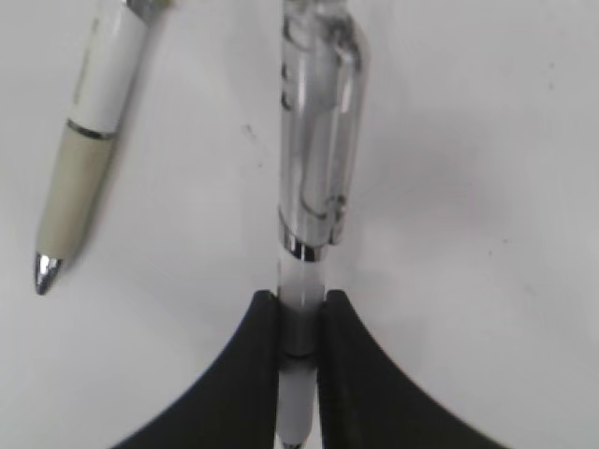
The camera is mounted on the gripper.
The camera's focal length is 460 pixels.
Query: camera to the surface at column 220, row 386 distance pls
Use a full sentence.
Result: From the viewpoint of this photo, the surface at column 220, row 386 is 3.0 in away.
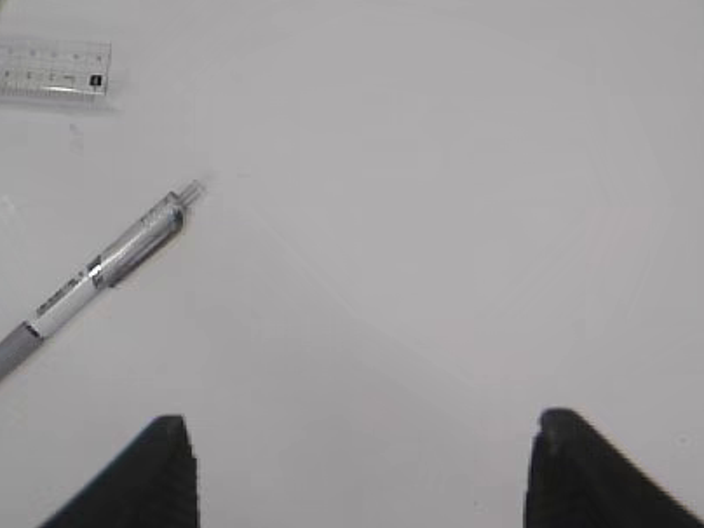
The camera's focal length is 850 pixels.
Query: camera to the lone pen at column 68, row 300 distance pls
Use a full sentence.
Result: From the viewpoint of this photo, the lone pen at column 68, row 300 is 14.7 in away.
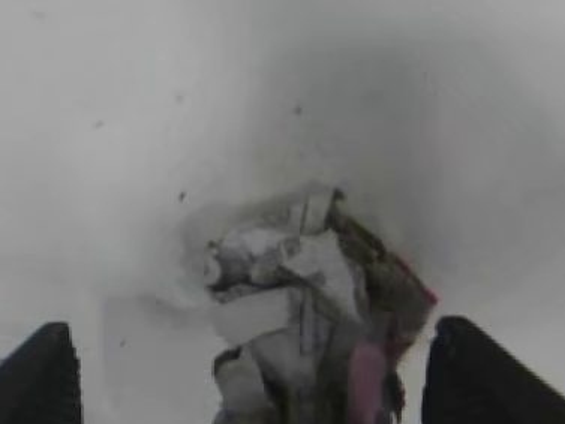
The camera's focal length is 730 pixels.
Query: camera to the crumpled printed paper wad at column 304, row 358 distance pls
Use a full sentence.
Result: From the viewpoint of this photo, the crumpled printed paper wad at column 304, row 358 is 4.1 in away.
